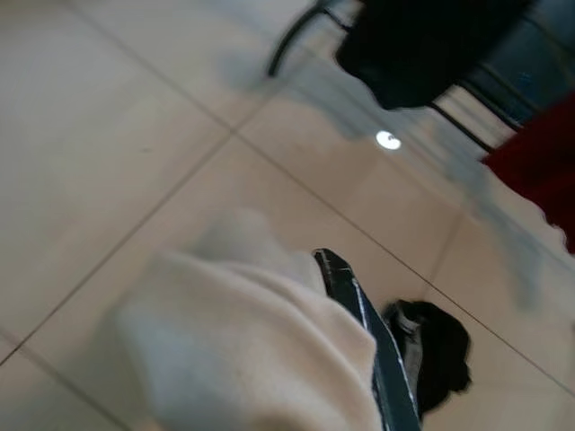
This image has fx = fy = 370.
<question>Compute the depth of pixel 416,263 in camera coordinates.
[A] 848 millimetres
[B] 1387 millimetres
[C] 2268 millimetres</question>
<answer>A</answer>
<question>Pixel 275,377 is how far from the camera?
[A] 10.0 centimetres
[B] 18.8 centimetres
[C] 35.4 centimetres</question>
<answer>A</answer>
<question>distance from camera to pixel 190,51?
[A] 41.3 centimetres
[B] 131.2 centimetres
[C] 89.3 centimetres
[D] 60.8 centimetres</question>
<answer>C</answer>
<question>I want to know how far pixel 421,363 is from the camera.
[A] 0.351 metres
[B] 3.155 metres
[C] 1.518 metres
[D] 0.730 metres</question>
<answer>D</answer>
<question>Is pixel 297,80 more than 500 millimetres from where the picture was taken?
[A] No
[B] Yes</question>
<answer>B</answer>
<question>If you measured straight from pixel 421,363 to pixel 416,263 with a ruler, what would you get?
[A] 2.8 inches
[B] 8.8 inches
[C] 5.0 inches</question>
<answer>B</answer>
